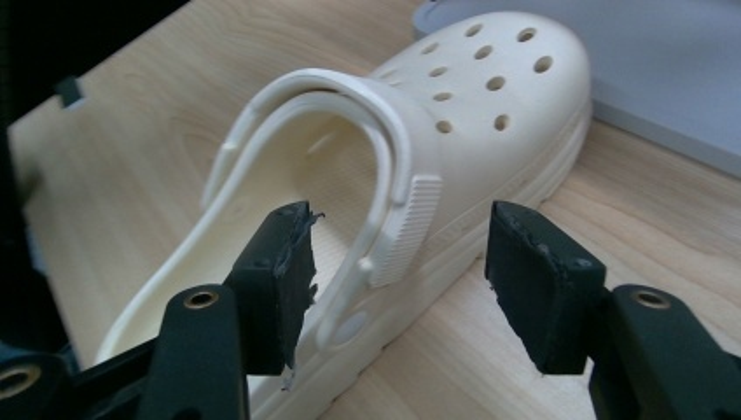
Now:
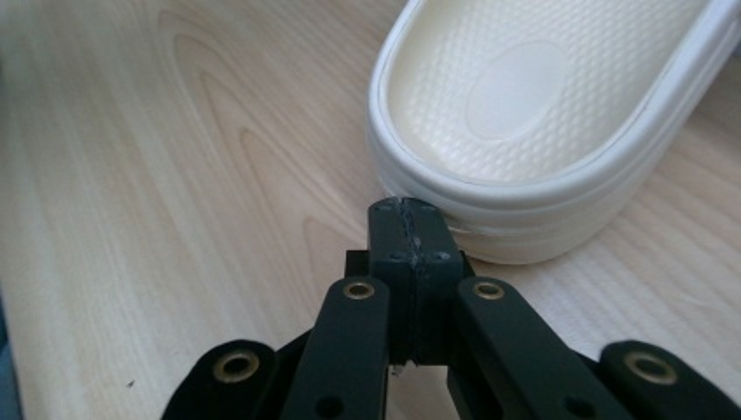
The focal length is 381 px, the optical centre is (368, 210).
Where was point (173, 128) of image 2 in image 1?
[192, 203]
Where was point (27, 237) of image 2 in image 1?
[88, 298]
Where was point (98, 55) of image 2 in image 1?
[126, 156]
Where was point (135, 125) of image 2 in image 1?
[162, 205]
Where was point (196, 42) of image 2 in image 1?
[201, 138]
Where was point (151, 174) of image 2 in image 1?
[179, 239]
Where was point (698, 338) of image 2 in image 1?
hidden
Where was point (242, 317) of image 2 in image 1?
hidden
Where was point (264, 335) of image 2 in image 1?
hidden
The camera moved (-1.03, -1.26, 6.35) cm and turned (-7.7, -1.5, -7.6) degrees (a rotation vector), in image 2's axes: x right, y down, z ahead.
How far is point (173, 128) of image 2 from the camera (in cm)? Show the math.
Match in image 1: (192, 203)
Lens distortion: small
Corrected for the turn = (192, 203) rotated by (7.7, 1.5, 7.6) degrees = (207, 129)
Shift in x = 207 − 173 = 34 px
Pixels from centre = 207 − 368 = -161 px
Depth = (focal length × move right − pixels from centre × move ahead) / shift = (381 × (-1.03) − (-161) × 6.35) / 34 = (-392.43 − (-1022.35)) / 34 = 629.92 / 34 = 18.5 cm
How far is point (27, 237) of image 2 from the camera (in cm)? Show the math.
Match in image 1: (88, 298)
Lens distortion: small
Corrected for the turn = (88, 298) rotated by (7.7, 1.5, 7.6) degrees = (102, 209)
Shift in x = 102 − 27 = 75 px
Pixels from centre = 102 − 368 = -266 px
Depth = (focal length × move right − pixels from centre × move ahead) / shift = (381 × (-1.03) − (-266) × 6.35) / 75 = (-392.43 − (-1689.1)) / 75 = 1296.67 / 75 = 17.3 cm
